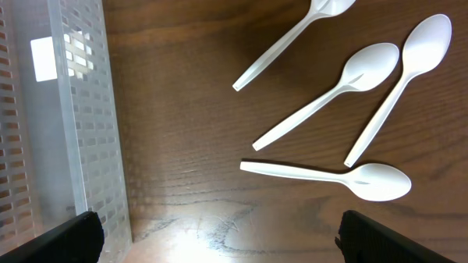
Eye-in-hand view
1. If I crop the image to keep only what lies right of the gripper, will the white spoon at pixel (321, 11) still be in the crop?
(A) yes (B) no
A
2. With x increasing rightward, is the step dx from the image centre to the white spoon at pixel (321, 11) positive?
(A) no (B) yes
B
3. Which vertical edge of the frame is the closest one to the white handle at pixel (380, 116), left or right?
(A) right (B) left
A
